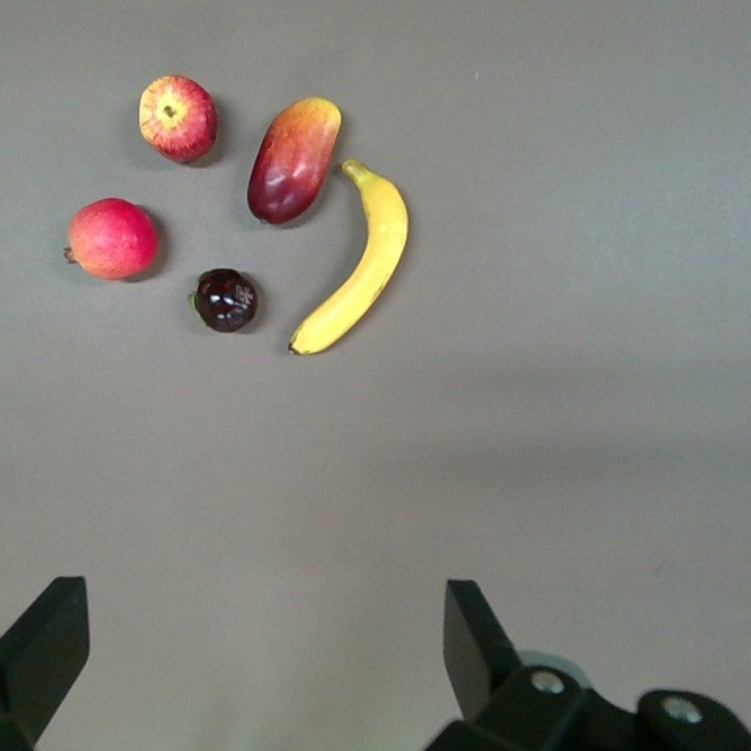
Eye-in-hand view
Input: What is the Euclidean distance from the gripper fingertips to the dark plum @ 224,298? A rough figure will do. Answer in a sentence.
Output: Measured at the fingertips, my distance to the dark plum @ 224,298 is 42cm.
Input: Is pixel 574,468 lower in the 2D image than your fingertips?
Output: No.
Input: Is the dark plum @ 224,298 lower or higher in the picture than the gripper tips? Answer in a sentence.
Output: In the picture, the dark plum @ 224,298 appears higher than the gripper tips.
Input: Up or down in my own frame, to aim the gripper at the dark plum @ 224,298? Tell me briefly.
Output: The gripper should go up.
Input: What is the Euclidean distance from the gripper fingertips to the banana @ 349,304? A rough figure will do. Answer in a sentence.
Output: Measured at the fingertips, my distance to the banana @ 349,304 is 43cm.
